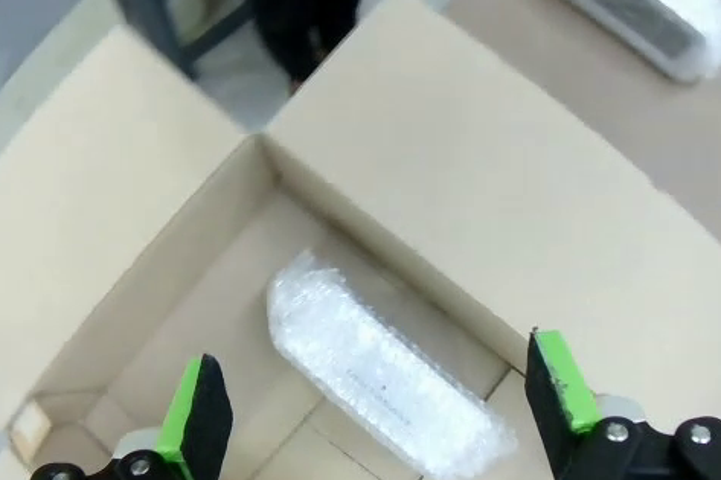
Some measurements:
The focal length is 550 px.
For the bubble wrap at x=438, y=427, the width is 0.05 m.
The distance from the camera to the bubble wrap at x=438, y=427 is 0.30 m.
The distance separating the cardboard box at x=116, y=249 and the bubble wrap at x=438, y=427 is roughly 0.21 m.
